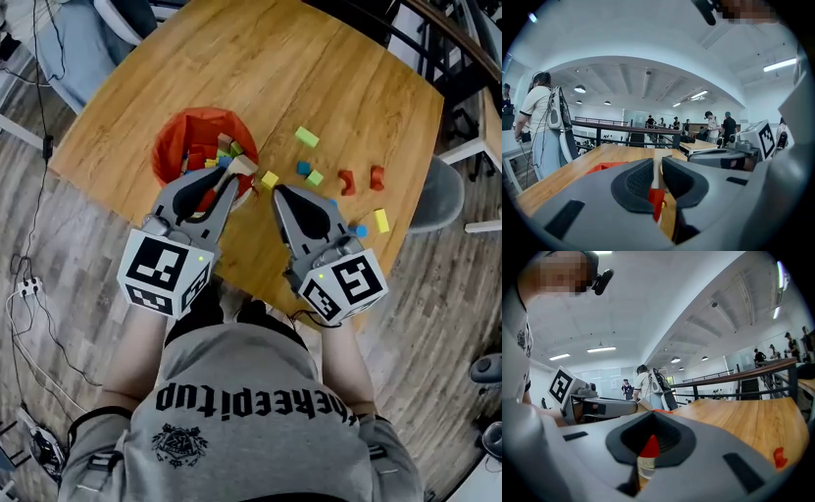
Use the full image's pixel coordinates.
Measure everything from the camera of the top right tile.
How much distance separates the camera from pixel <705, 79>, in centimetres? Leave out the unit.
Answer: 133.0
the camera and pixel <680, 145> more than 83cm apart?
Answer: yes
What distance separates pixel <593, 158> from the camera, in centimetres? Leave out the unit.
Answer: 43.7
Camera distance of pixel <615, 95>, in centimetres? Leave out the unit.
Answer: 483.0
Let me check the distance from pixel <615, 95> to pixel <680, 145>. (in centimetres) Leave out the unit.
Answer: 550.6
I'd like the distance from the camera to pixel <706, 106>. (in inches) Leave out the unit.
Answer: 167.9
